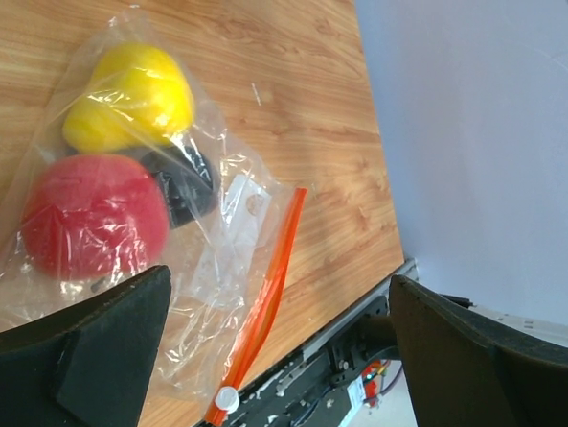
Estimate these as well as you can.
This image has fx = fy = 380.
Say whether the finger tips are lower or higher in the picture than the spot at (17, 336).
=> The finger tips are higher in the picture.
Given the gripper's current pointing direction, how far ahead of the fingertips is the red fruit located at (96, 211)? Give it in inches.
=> 1.8 in from the fingertips.
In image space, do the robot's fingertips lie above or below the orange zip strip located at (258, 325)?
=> In the picture, the robot's fingertips are above the orange zip strip located at (258, 325).
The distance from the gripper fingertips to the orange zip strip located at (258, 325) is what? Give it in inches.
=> My estimate: 6.0 in.
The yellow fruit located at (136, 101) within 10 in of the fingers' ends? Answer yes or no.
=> Yes.
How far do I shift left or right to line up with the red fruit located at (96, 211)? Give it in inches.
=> 3.7 in left, more or less.
